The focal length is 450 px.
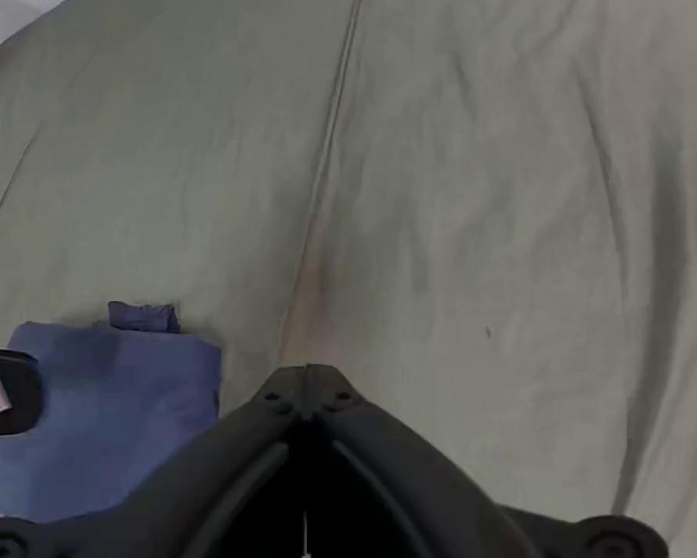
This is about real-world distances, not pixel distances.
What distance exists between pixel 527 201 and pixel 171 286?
286 millimetres

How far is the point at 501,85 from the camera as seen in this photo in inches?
13.64

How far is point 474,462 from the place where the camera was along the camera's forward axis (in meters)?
0.246

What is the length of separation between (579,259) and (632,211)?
57mm

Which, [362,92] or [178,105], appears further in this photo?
[178,105]

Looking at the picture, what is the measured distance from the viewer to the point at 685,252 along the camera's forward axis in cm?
25.1

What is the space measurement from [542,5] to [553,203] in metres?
0.245

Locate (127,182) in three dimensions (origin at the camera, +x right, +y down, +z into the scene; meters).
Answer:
(-0.235, -0.097, 0.424)

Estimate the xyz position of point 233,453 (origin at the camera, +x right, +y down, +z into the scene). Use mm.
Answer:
(-20, 33, 79)

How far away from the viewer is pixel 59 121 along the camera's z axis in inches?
21.13

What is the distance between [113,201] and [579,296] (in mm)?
432

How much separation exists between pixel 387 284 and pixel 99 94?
1.684 feet

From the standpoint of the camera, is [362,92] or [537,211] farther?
[362,92]

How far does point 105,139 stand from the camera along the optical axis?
1.551 feet

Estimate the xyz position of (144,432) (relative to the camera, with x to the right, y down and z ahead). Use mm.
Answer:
(-137, 113, 281)

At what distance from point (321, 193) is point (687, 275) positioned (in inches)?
11.02

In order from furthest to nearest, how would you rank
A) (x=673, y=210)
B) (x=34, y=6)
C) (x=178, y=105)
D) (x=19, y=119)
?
(x=34, y=6)
(x=19, y=119)
(x=178, y=105)
(x=673, y=210)

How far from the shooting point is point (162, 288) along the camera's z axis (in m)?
0.353

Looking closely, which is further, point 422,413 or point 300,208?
point 300,208

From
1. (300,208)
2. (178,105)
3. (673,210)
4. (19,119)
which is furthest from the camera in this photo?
(19,119)

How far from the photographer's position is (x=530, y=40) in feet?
1.174

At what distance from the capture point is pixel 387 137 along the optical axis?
356mm

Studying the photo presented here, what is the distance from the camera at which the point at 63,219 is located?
1.412 feet
